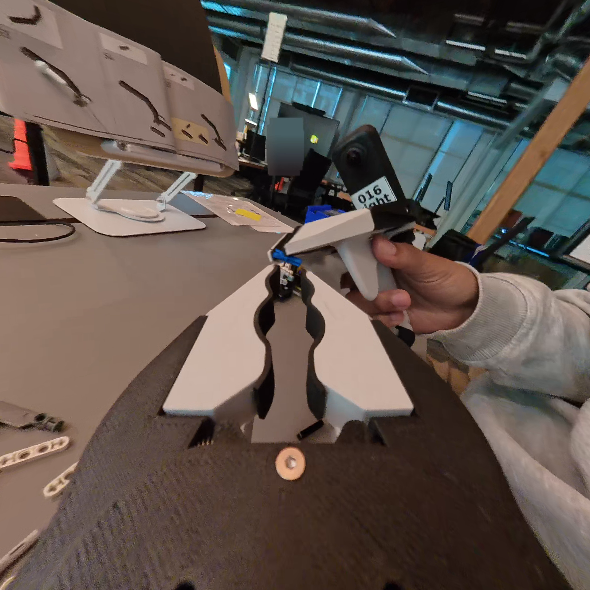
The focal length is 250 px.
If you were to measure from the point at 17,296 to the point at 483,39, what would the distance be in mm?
5322

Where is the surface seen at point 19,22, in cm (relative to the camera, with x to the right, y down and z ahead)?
(-28.4, -28.1, 25.5)

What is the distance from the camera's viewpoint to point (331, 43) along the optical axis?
14.848ft

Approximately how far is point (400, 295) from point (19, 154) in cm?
336.0

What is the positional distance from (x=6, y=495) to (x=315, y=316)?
0.197 metres

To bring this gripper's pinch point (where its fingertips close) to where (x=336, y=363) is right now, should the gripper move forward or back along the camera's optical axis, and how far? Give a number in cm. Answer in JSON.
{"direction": "back", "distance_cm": 7.6}

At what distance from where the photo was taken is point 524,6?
2815 millimetres

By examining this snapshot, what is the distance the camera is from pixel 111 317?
264mm

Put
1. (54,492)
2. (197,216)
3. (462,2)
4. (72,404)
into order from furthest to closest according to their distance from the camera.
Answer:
(462,2), (197,216), (72,404), (54,492)

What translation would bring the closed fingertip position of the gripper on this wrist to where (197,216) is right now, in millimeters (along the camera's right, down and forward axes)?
(-246, -184, 472)

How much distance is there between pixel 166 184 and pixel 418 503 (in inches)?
159.96

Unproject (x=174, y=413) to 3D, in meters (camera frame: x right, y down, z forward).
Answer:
(-0.031, 0.030, 0.063)

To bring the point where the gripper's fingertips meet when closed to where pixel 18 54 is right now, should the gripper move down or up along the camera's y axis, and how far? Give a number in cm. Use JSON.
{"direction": "up", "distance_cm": 23.5}

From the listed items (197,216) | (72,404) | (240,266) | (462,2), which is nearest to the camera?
(72,404)

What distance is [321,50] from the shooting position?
15.519 feet

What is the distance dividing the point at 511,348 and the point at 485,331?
3.7cm

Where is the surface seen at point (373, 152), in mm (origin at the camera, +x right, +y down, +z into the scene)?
(71, -129, 224)

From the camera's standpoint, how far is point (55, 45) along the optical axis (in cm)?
27.7

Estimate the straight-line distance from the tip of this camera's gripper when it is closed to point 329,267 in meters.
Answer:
0.050

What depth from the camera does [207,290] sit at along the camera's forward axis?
36.5 centimetres

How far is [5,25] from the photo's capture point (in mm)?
248

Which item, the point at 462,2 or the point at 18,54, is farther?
the point at 462,2

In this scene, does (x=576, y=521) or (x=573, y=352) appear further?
(x=573, y=352)

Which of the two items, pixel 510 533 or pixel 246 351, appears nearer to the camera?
pixel 510 533

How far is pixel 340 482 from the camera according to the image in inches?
1.87

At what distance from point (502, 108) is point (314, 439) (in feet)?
23.188

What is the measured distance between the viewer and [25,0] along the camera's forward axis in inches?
10.09
